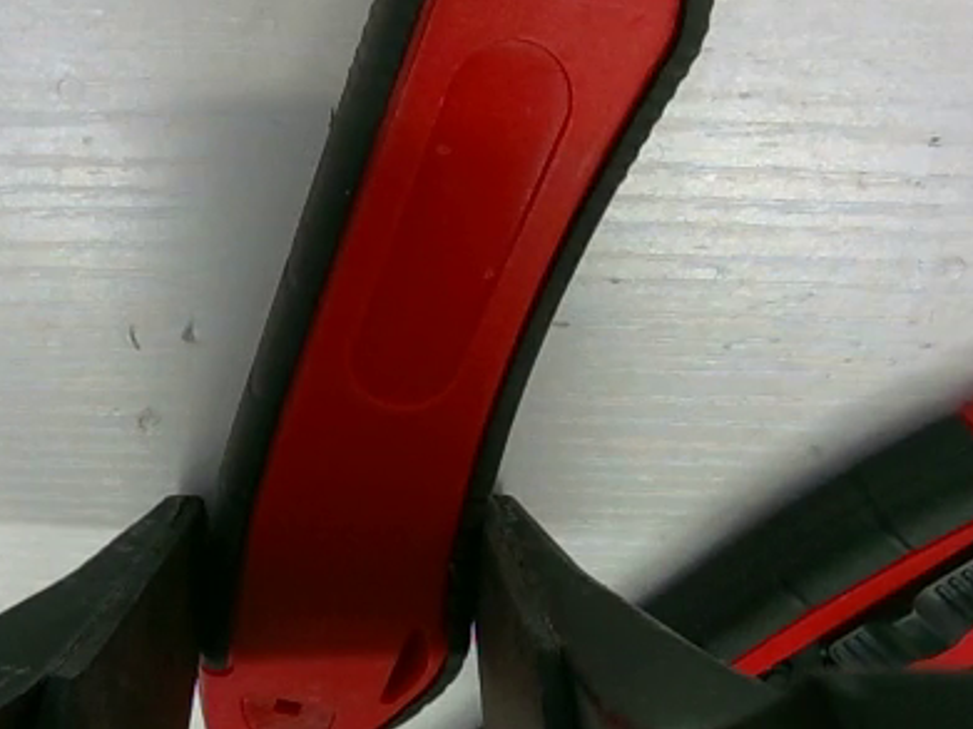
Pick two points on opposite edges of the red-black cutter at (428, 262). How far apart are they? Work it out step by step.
Actual span: about 3.0 cm
Edges: (304, 219), (551, 305)
Apparent span = sqrt((551 - 304)^2 + (305 - 219)^2) = 262 px
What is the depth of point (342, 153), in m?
0.105
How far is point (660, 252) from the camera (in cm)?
12.3
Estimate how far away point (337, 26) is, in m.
0.109
